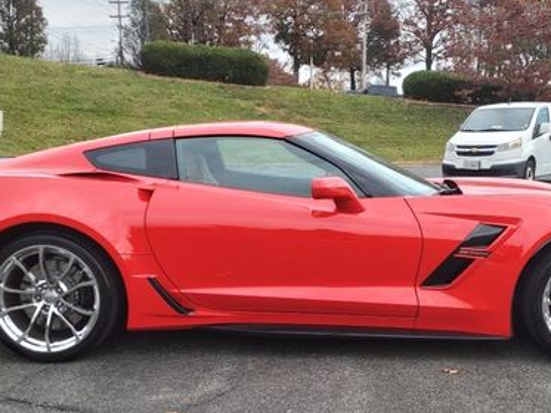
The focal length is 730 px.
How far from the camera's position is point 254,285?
12.6 feet

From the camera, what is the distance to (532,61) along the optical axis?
1107 inches

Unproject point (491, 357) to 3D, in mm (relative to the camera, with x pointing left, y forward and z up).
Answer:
(-1167, 3842, -818)

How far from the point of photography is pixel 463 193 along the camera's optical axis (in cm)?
393

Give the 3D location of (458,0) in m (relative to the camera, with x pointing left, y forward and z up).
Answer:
(-11.77, 46.97, 13.19)

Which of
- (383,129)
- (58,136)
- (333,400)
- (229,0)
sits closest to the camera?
(333,400)

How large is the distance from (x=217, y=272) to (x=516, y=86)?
88.8 ft

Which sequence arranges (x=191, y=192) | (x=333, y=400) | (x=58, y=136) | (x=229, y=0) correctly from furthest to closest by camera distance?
(x=229, y=0) > (x=58, y=136) > (x=191, y=192) > (x=333, y=400)

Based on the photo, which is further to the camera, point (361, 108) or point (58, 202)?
point (361, 108)

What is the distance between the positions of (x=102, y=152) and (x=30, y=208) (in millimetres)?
505

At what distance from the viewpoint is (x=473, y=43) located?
29.1m

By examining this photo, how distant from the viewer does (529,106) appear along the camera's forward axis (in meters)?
14.7

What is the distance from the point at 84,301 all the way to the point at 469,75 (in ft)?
90.6

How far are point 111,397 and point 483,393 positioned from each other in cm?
177

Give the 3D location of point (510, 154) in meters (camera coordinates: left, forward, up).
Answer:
(-4.42, 13.57, 0.99)

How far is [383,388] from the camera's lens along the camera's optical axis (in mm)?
3455

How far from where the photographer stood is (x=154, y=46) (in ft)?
109

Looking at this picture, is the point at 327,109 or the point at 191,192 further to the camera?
the point at 327,109

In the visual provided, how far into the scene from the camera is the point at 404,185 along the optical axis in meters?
4.00

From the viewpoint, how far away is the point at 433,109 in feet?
105

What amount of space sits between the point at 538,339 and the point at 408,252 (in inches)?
33.2

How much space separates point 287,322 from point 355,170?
91cm

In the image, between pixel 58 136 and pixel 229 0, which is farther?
pixel 229 0
